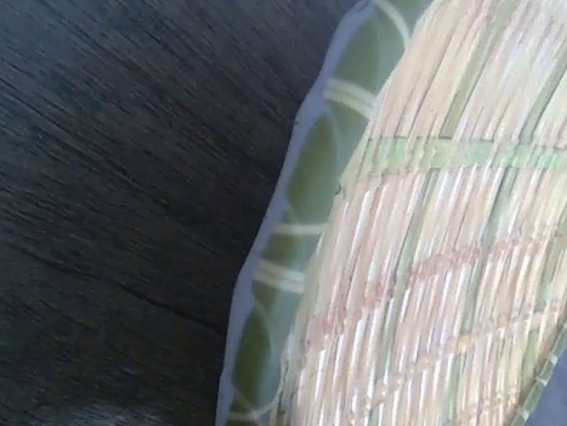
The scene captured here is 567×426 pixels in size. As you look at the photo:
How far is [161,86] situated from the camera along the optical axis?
102 mm

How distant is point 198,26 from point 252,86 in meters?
0.016

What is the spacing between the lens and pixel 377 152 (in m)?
0.121

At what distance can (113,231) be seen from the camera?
0.095 m

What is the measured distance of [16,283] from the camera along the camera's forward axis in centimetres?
8.4

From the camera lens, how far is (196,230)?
107mm

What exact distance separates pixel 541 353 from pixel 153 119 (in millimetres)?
178

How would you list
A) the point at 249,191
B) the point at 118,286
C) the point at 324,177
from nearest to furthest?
the point at 324,177, the point at 118,286, the point at 249,191

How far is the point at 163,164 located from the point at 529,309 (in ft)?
0.484

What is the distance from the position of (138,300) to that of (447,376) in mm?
93

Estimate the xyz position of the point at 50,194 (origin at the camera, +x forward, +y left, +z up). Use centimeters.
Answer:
(8.8, 3.7, 0.3)

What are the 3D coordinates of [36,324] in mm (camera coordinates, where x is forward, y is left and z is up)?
(86, 39, -18)

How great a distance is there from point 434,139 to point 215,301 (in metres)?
0.063

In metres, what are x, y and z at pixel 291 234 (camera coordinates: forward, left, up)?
(0.074, -0.001, -0.003)

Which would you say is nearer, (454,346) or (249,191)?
(249,191)

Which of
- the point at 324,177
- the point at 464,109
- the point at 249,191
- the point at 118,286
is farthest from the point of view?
the point at 464,109

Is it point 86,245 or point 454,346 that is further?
point 454,346

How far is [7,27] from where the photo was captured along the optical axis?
3.27 inches

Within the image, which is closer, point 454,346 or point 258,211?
point 258,211

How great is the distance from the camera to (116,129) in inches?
3.77

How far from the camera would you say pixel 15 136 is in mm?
84

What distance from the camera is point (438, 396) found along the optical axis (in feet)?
0.488
